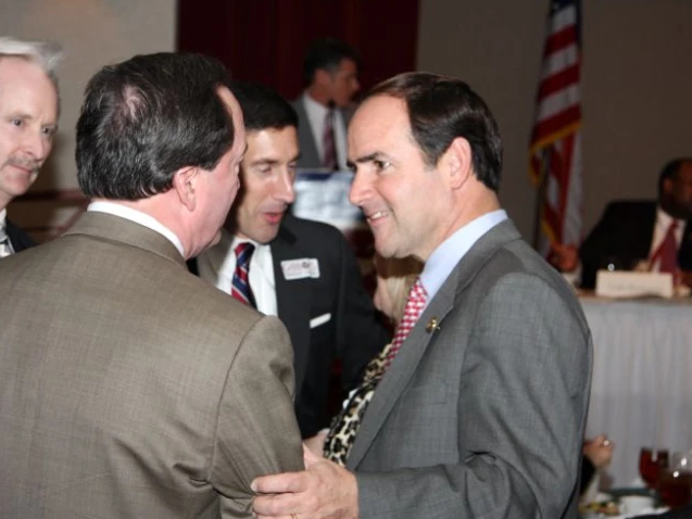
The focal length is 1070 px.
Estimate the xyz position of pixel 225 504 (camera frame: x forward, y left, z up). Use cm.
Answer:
(153, 17, -35)

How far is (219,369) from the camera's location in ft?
4.74

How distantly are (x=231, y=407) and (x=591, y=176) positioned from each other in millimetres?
8130

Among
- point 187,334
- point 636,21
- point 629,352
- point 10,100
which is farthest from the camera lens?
point 636,21

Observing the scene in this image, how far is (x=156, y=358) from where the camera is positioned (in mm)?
1449

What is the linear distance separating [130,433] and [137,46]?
15.3 ft

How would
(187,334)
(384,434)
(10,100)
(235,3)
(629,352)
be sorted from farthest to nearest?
(235,3)
(629,352)
(10,100)
(384,434)
(187,334)

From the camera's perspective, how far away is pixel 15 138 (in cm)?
259

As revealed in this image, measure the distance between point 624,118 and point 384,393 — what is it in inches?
309

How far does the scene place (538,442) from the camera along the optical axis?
1.72m

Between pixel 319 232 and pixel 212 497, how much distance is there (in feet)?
5.45

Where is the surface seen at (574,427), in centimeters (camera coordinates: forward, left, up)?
(178, -38, -28)

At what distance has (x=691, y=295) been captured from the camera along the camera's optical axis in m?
5.75

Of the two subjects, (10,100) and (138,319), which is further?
(10,100)

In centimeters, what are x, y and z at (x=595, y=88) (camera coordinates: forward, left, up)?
(922, -214, 146)

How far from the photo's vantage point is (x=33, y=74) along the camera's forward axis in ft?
8.69

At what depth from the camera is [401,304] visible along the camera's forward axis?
2734 millimetres

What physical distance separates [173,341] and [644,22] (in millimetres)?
8529

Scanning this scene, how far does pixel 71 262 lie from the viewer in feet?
5.04

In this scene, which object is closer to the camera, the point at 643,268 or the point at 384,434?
the point at 384,434

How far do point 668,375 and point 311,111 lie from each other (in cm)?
277

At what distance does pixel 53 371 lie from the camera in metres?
1.48

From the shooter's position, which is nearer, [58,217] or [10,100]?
[10,100]
